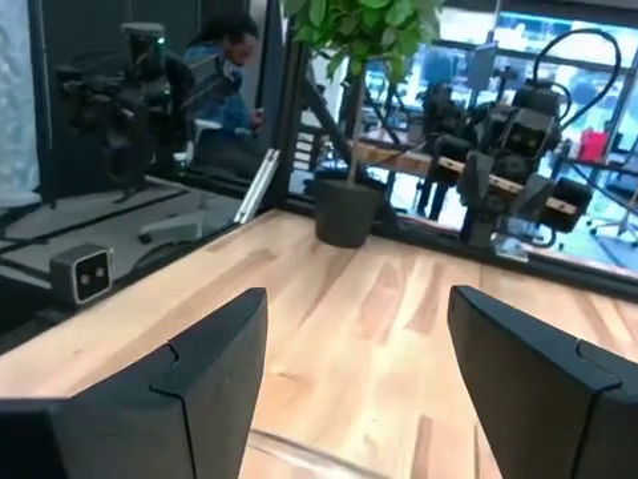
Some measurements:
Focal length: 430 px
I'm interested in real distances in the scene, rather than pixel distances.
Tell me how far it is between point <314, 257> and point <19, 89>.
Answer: about 2.282 m
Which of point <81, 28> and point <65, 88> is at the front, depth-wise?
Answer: point <65, 88>
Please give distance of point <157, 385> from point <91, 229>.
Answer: about 2.860 m
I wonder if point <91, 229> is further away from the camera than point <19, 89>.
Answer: yes
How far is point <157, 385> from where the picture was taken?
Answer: about 0.062 m
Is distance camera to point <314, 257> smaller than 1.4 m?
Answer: yes
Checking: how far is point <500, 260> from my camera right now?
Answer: about 0.701 m
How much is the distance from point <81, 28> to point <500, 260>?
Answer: about 2.621 m
